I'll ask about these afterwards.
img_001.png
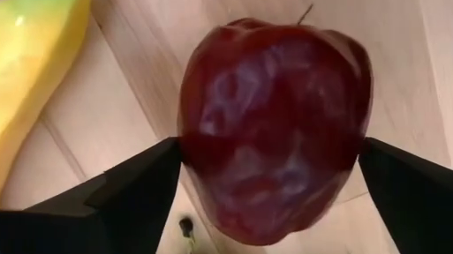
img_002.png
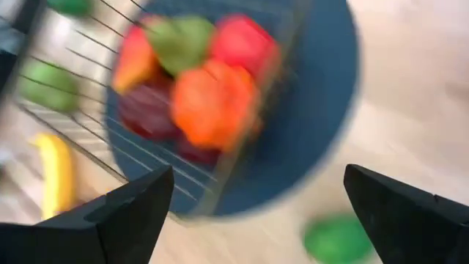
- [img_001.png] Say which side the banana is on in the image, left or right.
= left
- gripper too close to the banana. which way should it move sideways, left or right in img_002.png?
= right
